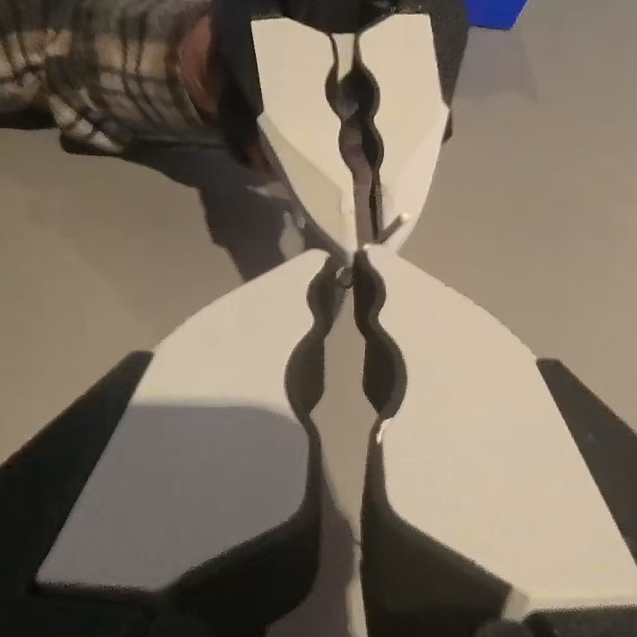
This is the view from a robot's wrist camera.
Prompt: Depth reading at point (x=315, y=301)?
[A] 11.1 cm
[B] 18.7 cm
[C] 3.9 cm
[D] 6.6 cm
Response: [A] 11.1 cm

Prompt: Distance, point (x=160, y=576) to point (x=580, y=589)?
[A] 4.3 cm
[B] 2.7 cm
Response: [A] 4.3 cm

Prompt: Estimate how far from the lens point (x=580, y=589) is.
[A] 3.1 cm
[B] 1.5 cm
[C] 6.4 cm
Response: [C] 6.4 cm

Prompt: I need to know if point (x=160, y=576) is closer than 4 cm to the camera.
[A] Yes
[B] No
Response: [B] No

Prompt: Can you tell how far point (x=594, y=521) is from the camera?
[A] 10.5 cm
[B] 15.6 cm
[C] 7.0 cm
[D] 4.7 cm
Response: [C] 7.0 cm

